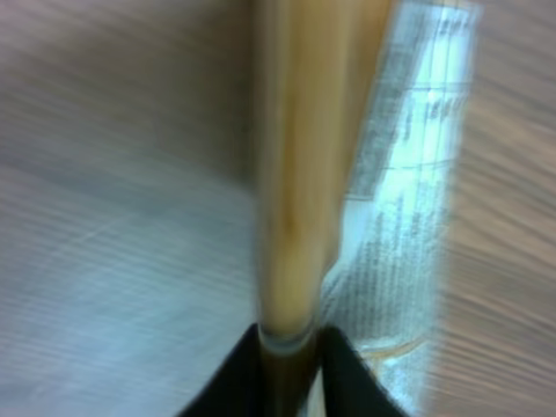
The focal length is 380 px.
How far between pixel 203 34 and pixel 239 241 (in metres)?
0.07

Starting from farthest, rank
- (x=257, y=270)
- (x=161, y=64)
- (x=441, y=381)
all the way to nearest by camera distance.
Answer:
(x=441, y=381) → (x=257, y=270) → (x=161, y=64)

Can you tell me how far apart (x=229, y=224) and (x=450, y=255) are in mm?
90

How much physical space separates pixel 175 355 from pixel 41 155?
0.285 feet

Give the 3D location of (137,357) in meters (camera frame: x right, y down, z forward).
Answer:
(-0.055, 0.058, 0.149)

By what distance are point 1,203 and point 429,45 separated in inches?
5.85

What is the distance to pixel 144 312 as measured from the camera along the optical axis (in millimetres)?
144

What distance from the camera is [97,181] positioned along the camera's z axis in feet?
0.42

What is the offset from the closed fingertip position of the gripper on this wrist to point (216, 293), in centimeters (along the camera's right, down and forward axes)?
(-2.8, -0.2, 5.0)

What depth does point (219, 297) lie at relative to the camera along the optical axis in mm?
145

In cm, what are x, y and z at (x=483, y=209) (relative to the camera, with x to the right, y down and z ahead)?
(8.2, 0.0, 14.5)

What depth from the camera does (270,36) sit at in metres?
0.12

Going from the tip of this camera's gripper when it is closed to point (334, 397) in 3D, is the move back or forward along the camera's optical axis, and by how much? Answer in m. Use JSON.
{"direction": "back", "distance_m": 0.028}

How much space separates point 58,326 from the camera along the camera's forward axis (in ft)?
0.47

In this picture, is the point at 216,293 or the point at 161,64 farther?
the point at 216,293

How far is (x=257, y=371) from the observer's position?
0.241 feet

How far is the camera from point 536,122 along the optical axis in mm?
137

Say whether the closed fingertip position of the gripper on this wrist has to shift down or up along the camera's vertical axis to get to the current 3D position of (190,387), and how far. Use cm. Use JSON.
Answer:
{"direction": "down", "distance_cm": 3.9}

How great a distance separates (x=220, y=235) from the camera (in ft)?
0.45

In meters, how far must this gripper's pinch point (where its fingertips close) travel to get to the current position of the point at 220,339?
0.07

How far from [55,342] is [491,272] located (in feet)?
0.58

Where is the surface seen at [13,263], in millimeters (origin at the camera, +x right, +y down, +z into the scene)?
(-91, 19, 133)

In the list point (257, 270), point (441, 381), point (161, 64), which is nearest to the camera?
point (161, 64)

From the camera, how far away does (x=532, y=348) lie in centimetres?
17.0

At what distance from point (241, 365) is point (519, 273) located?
141 mm

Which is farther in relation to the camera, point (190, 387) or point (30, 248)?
point (190, 387)

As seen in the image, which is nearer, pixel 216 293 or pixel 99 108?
pixel 99 108
